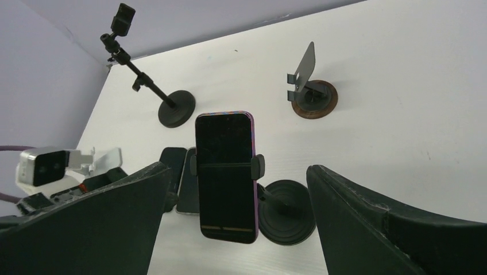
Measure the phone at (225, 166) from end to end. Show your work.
Real size: about 14.3 cm
Edges: (223, 112), (229, 240)
Apparent size = sqrt((229 - 223)^2 + (240 - 112)^2) = 128 px
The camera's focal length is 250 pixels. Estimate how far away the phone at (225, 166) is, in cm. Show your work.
Distance = focal length * real size / apparent size = 250 * 14.3 / 128 = 27.9 cm
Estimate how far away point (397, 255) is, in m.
0.062
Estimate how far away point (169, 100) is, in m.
0.633
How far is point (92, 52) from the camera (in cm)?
90.3
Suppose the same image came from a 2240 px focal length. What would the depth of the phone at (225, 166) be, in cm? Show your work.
Distance = focal length * real size / apparent size = 2240 * 14.3 / 128 = 250.2 cm
